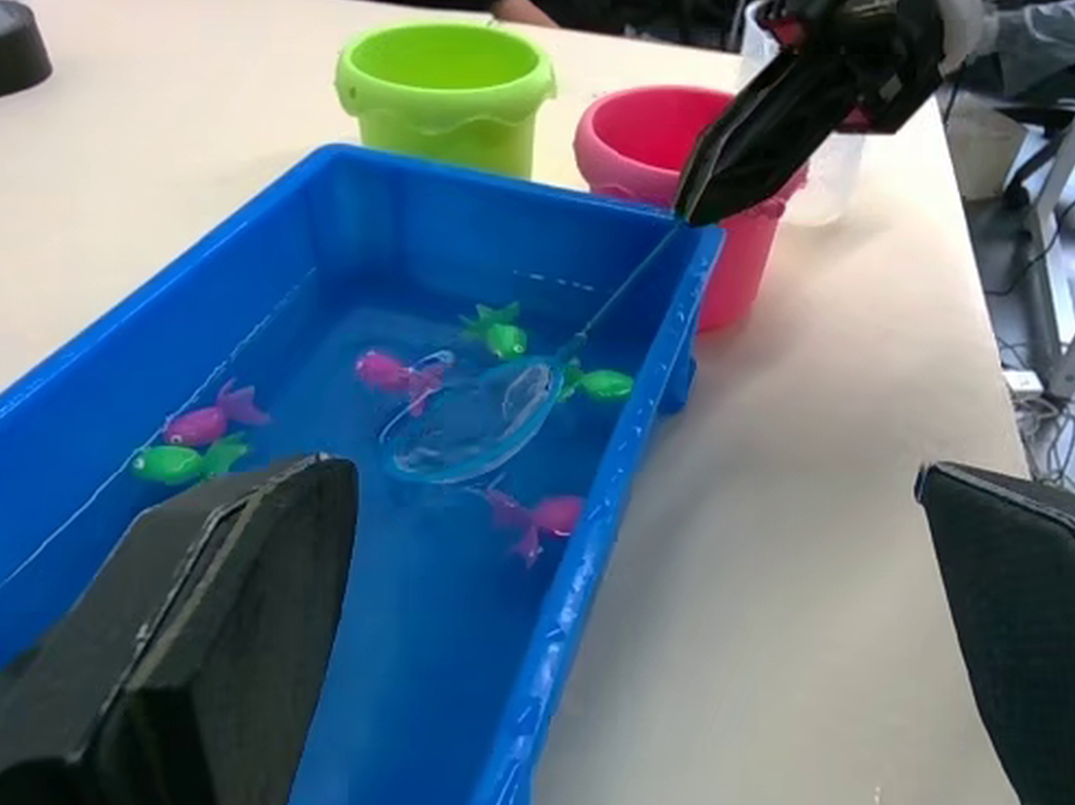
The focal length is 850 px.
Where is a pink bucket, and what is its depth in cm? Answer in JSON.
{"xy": [634, 138], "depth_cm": 40.6}
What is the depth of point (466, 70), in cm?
46.4
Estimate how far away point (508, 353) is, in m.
0.358
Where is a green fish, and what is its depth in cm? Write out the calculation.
Pixel: (503, 338)
Edges: (465, 334), (524, 330)
Size in pixels = √((524 - 465)² + (334 - 330)²) = 59 px
Physical size ≈ 2.7 cm
Distance = focal length · physical size / size in pixels = 850 · 2.7 / 59 = 38.9 cm
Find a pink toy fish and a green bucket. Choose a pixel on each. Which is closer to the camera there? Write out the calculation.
Pink toy fish: at (199, 427), depth ≈ 29.8 cm
Green bucket: at (455, 94), depth ≈ 38.4 cm
Depths: 29.8 < 38.4
Closer: pink toy fish
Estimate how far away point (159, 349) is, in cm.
28.3
